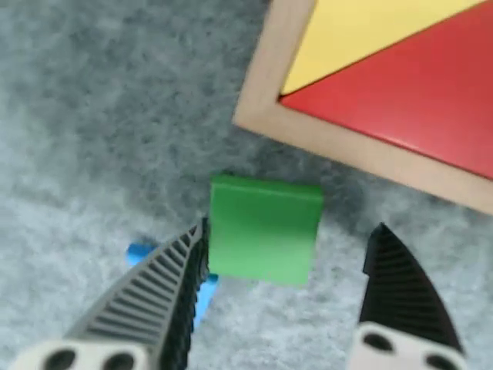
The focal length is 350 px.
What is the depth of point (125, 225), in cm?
12.4
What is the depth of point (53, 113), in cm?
11.0
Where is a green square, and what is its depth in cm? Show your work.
Location: (266, 230)
Endpoints: (209, 224), (316, 236)
Size in the image = sqrt((316 - 209)**2 + (236 - 224)**2) = 108 px
Actual size ~ 3.4 cm
Depth = focal length * actual size / size in the image = 350 * 3.4 / 108 = 11.0 cm
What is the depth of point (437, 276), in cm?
12.2
